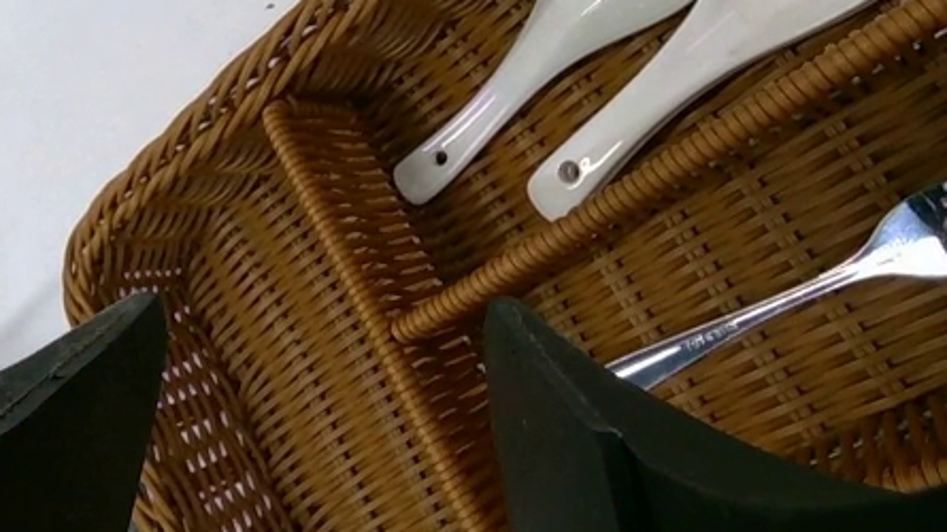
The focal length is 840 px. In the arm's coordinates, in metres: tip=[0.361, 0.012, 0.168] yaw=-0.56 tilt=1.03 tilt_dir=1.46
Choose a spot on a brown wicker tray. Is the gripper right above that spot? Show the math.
Brown wicker tray: pixel (322, 511)
Going straight down, the gripper lands at: (602, 272)
Error right in the image ~ -0.109 m
Error up in the image ~ -0.098 m
Image right, in the arm's axes = (cos(yaw), sin(yaw)) = (cos(-0.56), sin(-0.56)) = (0.847, -0.531)
Image up, in the arm's axes = (-sin(yaw), cos(yaw)) = (0.531, 0.847)
Move = error right * image right + error up * image up = -0.109 * (0.847, -0.531) + (-0.098) * (0.531, 0.847) = (-0.144, -0.025) m
Target = tip + move = (0.361, 0.012) + (-0.144, -0.025) = (0.217, -0.013) m
Distance to move = sqrt((-0.144)**2 + (-0.025)**2) = 0.146 m
Lined up (within 0.02 m)? 0.146 >= 0.02, so no
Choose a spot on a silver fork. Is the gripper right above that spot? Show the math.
Silver fork: pixel (945, 233)
Going straight down, the gripper lands at: (602, 272)
Error right in the image ~ 0.090 m
Error up in the image ~ 0.014 m
Image right, in the arm's axes = (cos(yaw), sin(yaw)) = (cos(-0.56), sin(-0.56)) = (0.847, -0.531)
Image up, in the arm's axes = (-sin(yaw), cos(yaw)) = (0.531, 0.847)
Move = error right * image right + error up * image up = 0.090 * (0.847, -0.531) + 0.014 * (0.531, 0.847) = (0.084, -0.036) m
Target = tip + move = (0.361, 0.012) + (0.084, -0.036) = (0.445, -0.024) m
Distance to move = sqrt(0.084**2 + (-0.036)**2) = 0.091 m
Lined up (within 0.02 m)? 0.091 >= 0.02, so no
